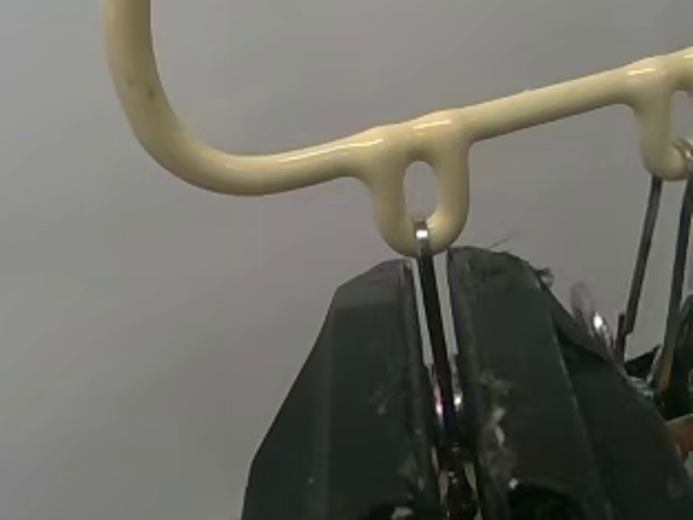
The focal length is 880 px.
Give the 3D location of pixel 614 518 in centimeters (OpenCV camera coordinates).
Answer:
(2.0, 1.9, 6.4)

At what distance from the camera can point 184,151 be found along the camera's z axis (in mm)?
111

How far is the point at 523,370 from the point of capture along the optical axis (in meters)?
0.075

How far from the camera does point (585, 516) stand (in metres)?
0.064

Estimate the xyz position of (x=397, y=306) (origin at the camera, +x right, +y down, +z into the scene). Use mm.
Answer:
(5, 5, 88)

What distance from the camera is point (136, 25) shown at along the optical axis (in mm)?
104

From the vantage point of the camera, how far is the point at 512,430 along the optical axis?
6.9 centimetres

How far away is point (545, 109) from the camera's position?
130mm

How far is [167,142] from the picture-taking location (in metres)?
0.110

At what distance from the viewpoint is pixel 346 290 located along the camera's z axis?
9.1 cm

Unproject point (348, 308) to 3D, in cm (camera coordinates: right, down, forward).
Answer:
(0.0, 0.5, 8.8)

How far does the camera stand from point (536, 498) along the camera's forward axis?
0.065 m
